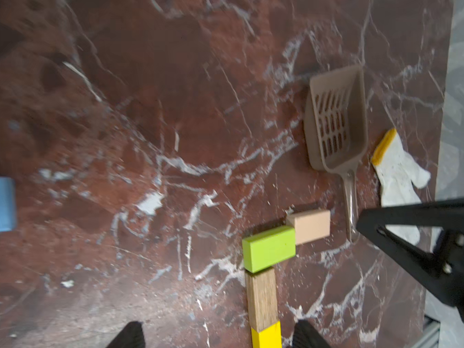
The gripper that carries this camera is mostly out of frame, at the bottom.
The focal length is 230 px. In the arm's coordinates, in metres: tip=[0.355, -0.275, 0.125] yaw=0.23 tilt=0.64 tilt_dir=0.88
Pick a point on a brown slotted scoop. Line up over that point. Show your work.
Brown slotted scoop: at (335, 109)
Going straight down, the gripper lands at: (149, 256)
Gap right in the picture: about 0.226 m
Gap up in the picture: about 0.136 m
Picture right, in the arm's axes = (cos(yaw), sin(yaw)) = (cos(0.23), sin(0.23)) = (0.974, 0.228)
Picture up, in the arm's axes = (-sin(yaw), cos(yaw)) = (-0.228, 0.974)
Move = gap right * picture right + gap up * picture up = 0.226 * (0.974, 0.228) + 0.136 * (-0.228, 0.974) = (0.189, 0.184) m
Goal = tip + move = (0.355, -0.275) + (0.189, 0.184) = (0.544, -0.091) m
Length of the move = sqrt(0.189^2 + 0.184^2) = 0.264 m
Lined up already (within 0.02 m)? 0.264 >= 0.02, so no
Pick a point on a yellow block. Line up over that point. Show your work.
Yellow block: at (266, 339)
Going straight down, the gripper lands at: (149, 256)
Gap right in the picture: about 0.117 m
Gap up in the picture: about -0.102 m
Picture right, in the arm's axes = (cos(yaw), sin(yaw)) = (cos(0.23), sin(0.23)) = (0.974, 0.228)
Picture up, in the arm's axes = (-sin(yaw), cos(yaw)) = (-0.228, 0.974)
Move = gap right * picture right + gap up * picture up = 0.117 * (0.974, 0.228) + (-0.102) * (-0.228, 0.974) = (0.137, -0.073) m
Goal = tip + move = (0.355, -0.275) + (0.137, -0.073) = (0.492, -0.348) m
Length of the move = sqrt(0.137^2 + (-0.073)^2) = 0.155 m
Lined up already (within 0.02 m)? 0.155 >= 0.02, so no
